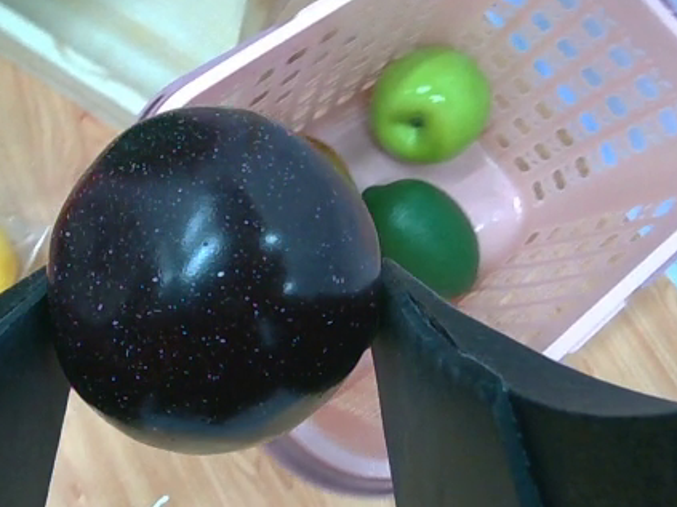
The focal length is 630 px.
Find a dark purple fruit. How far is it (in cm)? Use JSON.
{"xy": [215, 251], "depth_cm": 10.2}
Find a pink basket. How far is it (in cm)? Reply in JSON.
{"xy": [613, 152], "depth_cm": 37.8}
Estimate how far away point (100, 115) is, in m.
0.440
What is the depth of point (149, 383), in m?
0.104
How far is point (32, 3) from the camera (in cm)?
46.0
